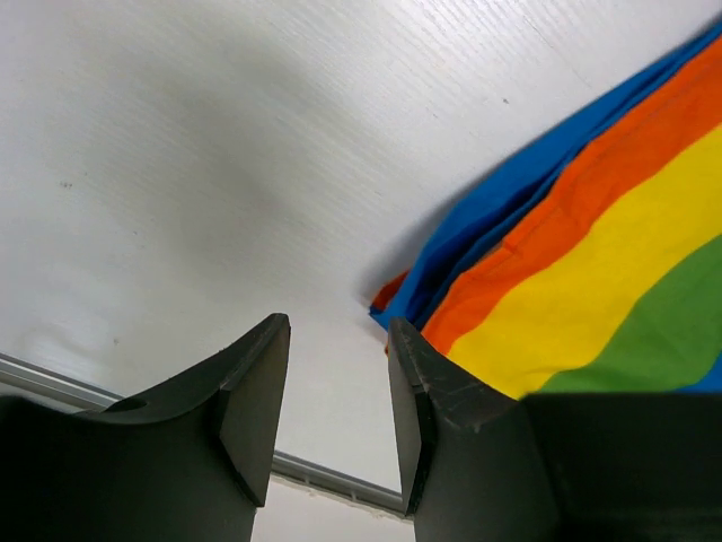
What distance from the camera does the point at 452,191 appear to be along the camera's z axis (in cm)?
23.7

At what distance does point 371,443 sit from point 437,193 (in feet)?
0.735

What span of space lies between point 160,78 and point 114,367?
0.629ft

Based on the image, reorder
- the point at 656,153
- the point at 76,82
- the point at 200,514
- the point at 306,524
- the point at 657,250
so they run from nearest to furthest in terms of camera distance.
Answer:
the point at 200,514 < the point at 76,82 < the point at 656,153 < the point at 657,250 < the point at 306,524

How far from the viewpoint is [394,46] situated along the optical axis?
193 mm

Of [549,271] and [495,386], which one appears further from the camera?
[495,386]

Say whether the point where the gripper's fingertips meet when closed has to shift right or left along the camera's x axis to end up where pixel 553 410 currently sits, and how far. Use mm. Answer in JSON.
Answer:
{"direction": "right", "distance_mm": 21}

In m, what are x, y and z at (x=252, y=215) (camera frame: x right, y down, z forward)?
(-0.053, -0.032, 0.235)

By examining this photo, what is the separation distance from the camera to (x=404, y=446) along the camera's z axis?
0.311 ft

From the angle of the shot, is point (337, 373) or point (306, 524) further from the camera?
point (306, 524)

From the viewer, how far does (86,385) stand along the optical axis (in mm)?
299

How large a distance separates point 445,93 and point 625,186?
117 mm

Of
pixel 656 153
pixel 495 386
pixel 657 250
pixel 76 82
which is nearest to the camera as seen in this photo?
pixel 76 82

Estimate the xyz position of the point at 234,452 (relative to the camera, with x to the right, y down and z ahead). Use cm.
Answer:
(-2.2, 3.3, 8.2)

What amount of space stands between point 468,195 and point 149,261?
7.04 inches

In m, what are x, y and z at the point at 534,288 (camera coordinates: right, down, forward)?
(0.113, 0.008, 0.275)

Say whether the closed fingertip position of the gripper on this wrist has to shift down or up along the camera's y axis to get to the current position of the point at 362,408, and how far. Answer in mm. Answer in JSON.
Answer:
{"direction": "down", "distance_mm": 84}

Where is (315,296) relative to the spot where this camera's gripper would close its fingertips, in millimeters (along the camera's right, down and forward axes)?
(-17, -4, 120)

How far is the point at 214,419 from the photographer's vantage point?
0.073 m

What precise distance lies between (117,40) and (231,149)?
0.063m

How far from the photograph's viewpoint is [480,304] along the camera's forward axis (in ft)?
0.887

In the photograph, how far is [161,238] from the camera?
0.239 metres

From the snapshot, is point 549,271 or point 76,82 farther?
point 549,271

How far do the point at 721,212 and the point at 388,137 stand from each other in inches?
7.94

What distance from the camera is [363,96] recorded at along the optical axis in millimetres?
204

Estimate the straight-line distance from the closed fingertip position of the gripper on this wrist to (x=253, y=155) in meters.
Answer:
0.109

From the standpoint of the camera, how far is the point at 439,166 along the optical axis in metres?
0.228
